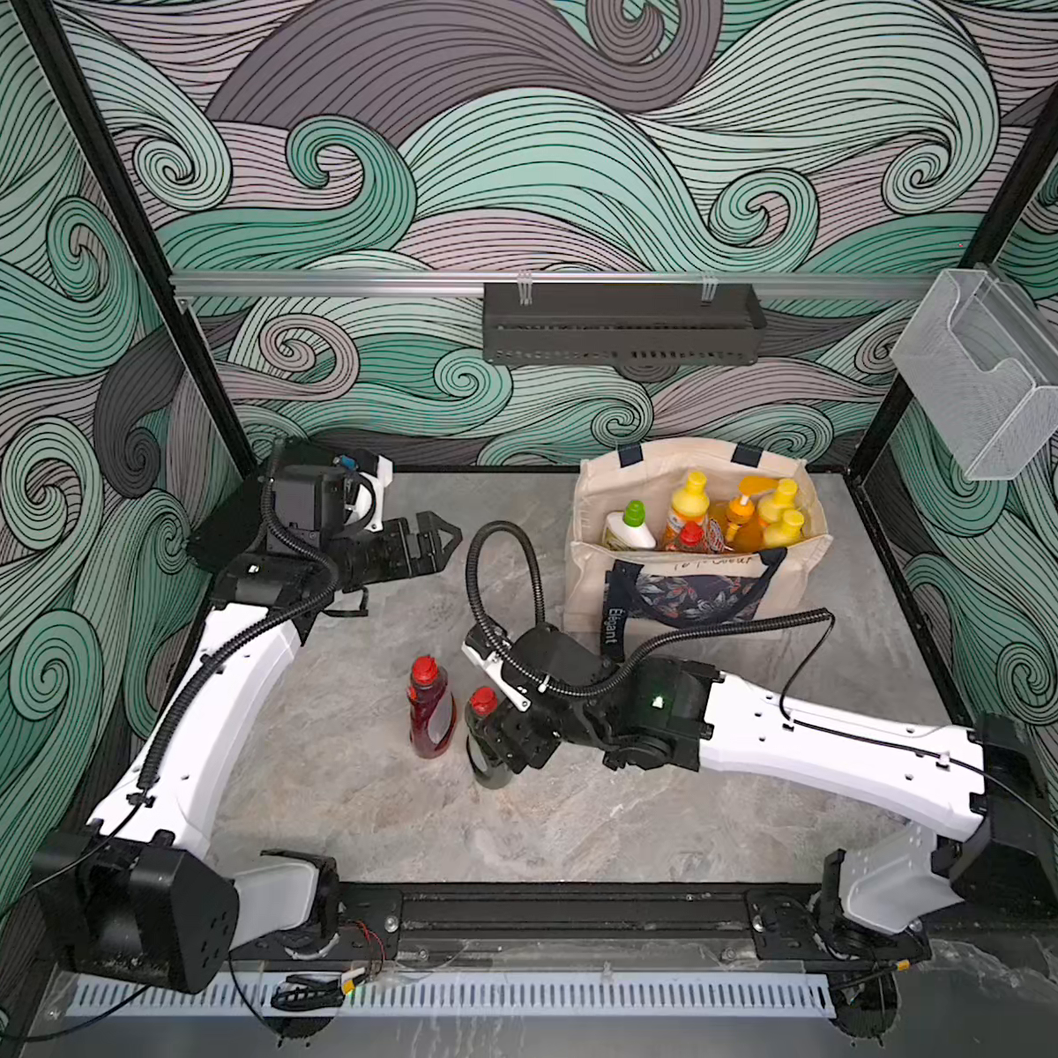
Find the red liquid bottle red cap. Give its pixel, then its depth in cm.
(433, 716), 79.4 cm
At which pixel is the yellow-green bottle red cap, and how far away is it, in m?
(691, 540), 0.891 m
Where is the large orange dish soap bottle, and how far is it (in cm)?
(743, 526), 92.6 cm
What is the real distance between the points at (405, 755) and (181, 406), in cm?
67.0
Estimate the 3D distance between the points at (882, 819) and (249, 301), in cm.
117.7
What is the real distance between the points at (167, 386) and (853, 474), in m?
1.243
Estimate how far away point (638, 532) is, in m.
0.942
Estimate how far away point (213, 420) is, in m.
1.148
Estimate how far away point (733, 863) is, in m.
0.797
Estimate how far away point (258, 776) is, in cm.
86.6
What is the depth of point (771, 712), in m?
0.474
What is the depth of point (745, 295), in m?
0.965
